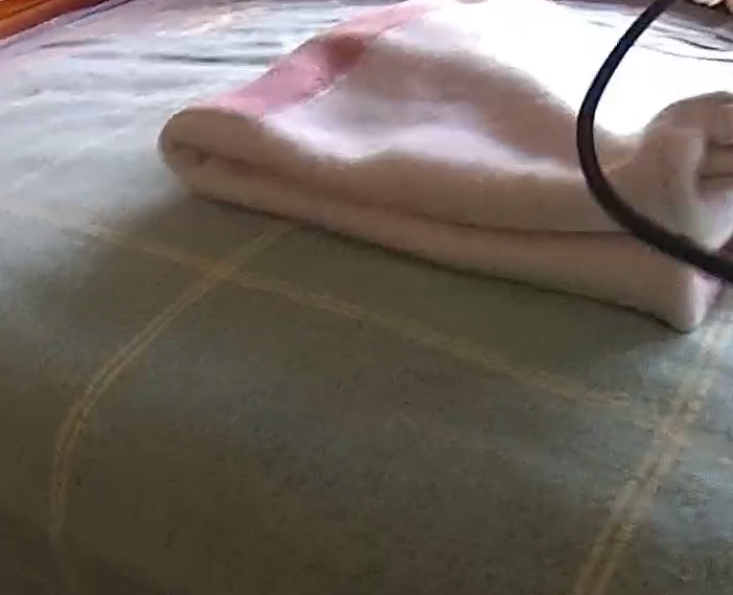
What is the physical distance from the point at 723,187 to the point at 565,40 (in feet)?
0.563

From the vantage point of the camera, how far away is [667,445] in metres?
0.185

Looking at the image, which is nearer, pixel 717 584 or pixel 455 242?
pixel 717 584

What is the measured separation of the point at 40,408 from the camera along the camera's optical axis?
0.777ft

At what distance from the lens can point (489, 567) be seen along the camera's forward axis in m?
0.170

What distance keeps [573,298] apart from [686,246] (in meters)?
0.040

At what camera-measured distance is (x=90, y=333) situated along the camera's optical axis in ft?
0.830

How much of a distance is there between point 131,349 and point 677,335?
168 millimetres

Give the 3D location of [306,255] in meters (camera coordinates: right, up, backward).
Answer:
(-0.021, 0.015, -0.271)

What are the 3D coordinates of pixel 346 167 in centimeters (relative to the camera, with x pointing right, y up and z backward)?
(-0.7, 4.4, -26.3)

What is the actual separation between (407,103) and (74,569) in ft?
0.684

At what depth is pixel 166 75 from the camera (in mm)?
519

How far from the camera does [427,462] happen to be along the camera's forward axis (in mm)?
191

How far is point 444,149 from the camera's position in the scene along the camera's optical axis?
26.1 centimetres

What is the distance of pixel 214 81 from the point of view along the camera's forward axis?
0.488 metres

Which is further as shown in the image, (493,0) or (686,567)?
(493,0)

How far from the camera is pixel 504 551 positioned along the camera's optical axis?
171 millimetres

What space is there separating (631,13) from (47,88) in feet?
1.713

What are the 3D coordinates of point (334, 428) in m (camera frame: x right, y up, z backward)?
(-0.009, -0.034, -0.204)

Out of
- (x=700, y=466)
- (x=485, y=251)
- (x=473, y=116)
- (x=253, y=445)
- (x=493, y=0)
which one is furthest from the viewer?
(x=493, y=0)

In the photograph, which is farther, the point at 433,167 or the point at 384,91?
the point at 384,91

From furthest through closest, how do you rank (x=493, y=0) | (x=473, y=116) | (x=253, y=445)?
(x=493, y=0)
(x=473, y=116)
(x=253, y=445)

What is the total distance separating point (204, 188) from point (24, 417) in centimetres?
11.5
